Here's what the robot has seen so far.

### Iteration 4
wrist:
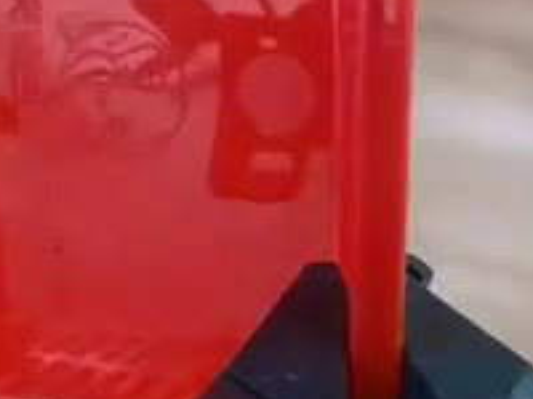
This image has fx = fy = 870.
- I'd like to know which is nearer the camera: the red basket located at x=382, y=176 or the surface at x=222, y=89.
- The red basket located at x=382, y=176
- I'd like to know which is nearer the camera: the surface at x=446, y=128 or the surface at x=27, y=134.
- The surface at x=27, y=134
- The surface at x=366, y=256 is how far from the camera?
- 3.2 inches
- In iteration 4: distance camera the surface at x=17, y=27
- 7.3 inches

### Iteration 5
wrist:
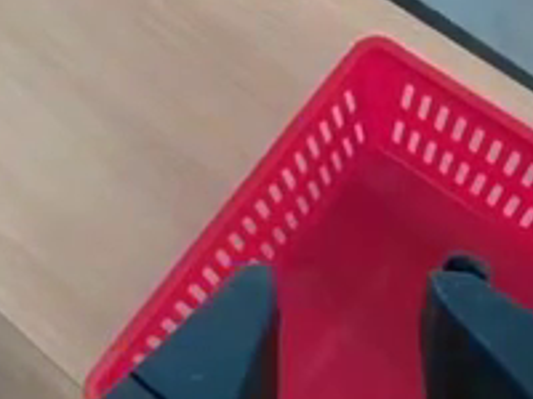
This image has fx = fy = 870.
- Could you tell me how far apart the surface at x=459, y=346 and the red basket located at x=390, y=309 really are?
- 9.2 inches
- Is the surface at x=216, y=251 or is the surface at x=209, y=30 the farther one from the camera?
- The surface at x=209, y=30

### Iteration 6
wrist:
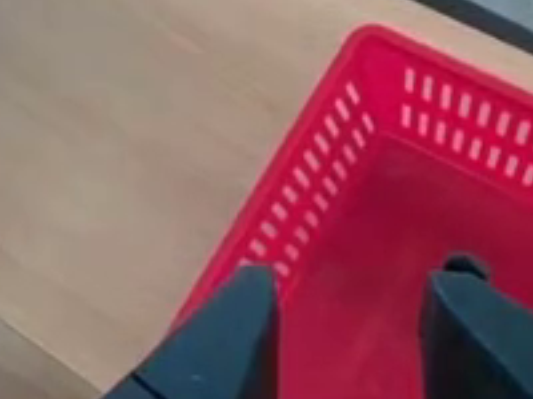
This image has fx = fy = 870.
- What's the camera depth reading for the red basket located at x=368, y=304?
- 12.5 inches
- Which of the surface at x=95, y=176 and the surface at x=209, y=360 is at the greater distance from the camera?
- The surface at x=95, y=176

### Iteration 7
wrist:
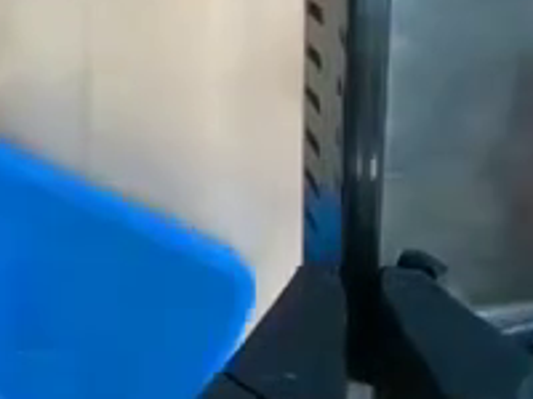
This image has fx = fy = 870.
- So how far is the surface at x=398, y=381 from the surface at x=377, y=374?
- 0.3 inches
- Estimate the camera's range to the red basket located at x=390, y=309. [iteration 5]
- 12.5 inches
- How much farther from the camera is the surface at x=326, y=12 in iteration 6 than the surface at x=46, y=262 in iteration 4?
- 6.4 inches

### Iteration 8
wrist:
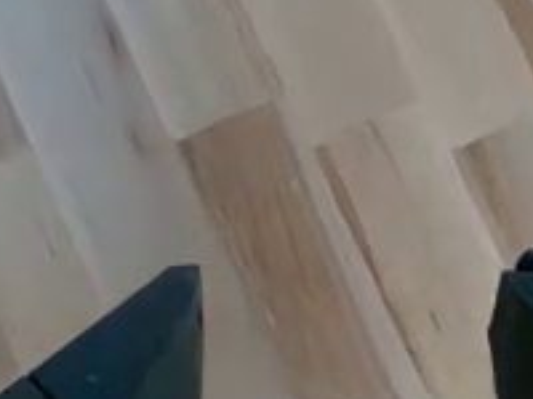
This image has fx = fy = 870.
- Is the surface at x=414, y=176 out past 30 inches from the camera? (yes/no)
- No

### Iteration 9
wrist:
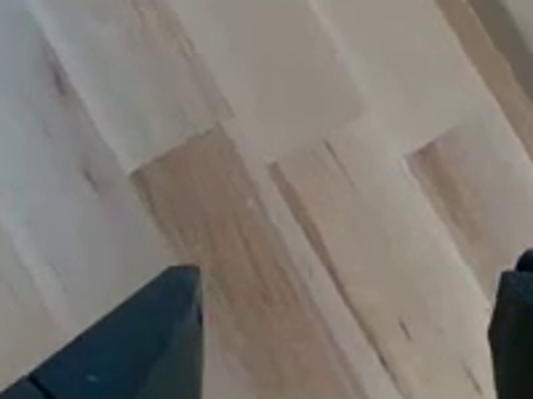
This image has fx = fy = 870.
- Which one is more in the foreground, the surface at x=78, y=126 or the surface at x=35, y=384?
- The surface at x=35, y=384
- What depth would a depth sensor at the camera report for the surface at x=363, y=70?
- 12.8 inches
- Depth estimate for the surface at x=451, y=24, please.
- 13.1 inches
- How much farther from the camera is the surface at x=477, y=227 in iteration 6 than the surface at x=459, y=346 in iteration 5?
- 9.1 inches
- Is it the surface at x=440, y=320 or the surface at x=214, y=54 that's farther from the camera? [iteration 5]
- The surface at x=214, y=54
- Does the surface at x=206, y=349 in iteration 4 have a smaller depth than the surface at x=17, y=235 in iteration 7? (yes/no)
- Yes
